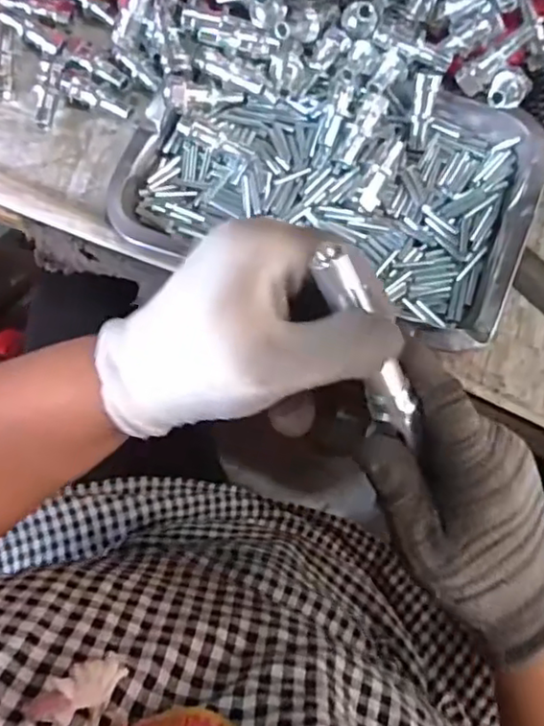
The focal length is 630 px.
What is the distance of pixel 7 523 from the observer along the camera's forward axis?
1.055ft

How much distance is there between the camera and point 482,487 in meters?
0.269

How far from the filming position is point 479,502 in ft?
0.886

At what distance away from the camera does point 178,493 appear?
541 mm

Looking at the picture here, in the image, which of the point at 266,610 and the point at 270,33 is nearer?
the point at 266,610

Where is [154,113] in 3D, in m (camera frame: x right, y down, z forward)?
(-0.076, -0.167, 0.405)

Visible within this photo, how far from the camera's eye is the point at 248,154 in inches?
16.19

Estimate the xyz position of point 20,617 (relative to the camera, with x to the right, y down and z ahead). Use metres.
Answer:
(-0.094, 0.094, 0.258)

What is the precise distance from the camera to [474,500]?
271 millimetres

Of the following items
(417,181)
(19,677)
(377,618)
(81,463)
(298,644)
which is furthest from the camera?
(377,618)

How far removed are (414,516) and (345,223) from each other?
7.91 inches

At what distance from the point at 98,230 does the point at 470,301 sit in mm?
248

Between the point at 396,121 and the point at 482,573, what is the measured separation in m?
0.290

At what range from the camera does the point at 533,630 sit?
11.14 inches

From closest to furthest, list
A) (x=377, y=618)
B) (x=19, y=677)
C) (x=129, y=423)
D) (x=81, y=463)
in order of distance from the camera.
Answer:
1. (x=19, y=677)
2. (x=129, y=423)
3. (x=81, y=463)
4. (x=377, y=618)

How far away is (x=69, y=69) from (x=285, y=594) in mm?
370

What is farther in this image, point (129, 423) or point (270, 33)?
point (270, 33)

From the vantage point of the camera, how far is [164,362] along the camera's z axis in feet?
0.839

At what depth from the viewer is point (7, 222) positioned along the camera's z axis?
0.429 metres

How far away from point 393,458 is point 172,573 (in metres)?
0.129

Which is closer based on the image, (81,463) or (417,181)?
(81,463)

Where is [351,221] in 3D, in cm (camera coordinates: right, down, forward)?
(5.4, -9.6, 40.3)

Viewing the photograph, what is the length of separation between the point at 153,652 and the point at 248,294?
0.145m
